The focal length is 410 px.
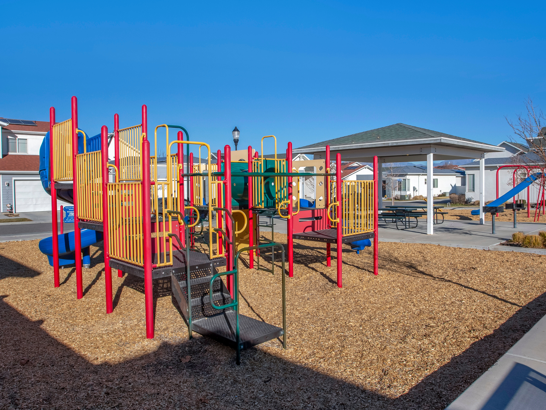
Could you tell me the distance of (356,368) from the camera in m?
4.06

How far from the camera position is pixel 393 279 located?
25.6 ft

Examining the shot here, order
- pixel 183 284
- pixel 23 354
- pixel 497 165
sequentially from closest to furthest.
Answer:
pixel 23 354 → pixel 183 284 → pixel 497 165

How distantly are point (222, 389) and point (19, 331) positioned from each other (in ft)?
10.6

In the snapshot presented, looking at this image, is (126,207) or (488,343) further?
(126,207)

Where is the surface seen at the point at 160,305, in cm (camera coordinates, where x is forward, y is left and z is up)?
(635, 176, -158)

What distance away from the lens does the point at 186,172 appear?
1010 centimetres

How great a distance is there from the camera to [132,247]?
5.45m

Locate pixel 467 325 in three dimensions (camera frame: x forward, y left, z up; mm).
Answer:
(5261, -2472, -1533)

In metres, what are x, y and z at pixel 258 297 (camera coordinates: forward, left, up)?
(6.75, 0.25, -1.52)

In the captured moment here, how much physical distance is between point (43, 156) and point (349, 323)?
7.16 m

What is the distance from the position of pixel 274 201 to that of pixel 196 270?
17.7 ft

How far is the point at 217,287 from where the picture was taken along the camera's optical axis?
547 centimetres

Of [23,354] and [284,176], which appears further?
[284,176]

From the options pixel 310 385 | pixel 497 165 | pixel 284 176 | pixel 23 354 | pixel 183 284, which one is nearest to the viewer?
pixel 310 385

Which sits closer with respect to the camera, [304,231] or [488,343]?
[488,343]

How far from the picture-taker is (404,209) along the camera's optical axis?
610 inches

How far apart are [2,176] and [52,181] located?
21932mm

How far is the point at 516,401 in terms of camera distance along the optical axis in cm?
295

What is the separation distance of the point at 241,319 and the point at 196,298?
667mm

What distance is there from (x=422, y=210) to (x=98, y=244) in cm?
1673

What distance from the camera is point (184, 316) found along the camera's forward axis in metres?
5.36

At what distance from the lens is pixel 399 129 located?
53.3ft
